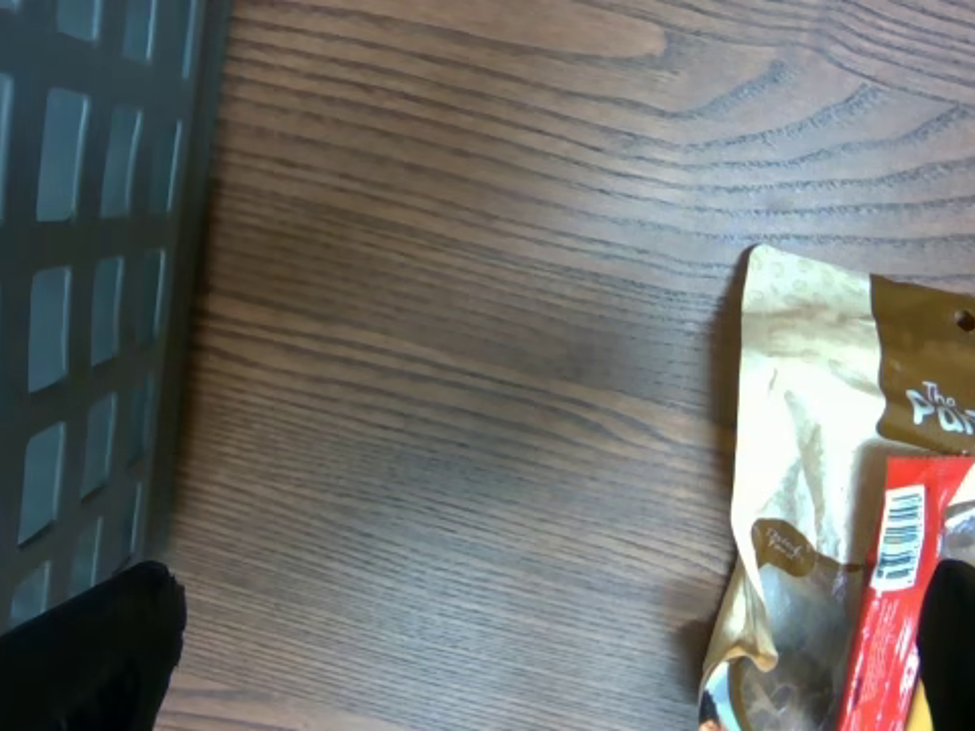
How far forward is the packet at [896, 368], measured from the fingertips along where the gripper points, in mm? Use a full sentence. The forward distance from the fingertips along the approach axis to the packet at [896, 368] is 119mm.
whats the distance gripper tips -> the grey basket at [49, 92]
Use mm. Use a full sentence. Measured from the fingertips, the grey basket at [49, 92] is 146mm away.
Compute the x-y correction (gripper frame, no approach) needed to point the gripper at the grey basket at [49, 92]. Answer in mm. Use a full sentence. The in-plane displacement from the gripper axis to the grey basket at [49, 92] amounts to 104mm left and 64mm up.
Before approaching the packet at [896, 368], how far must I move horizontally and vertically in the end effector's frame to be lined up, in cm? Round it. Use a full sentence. In the end effector's frame, pointing the fingers straight at the packet at [896, 368] calls for a shift of 12cm right and 2cm down.
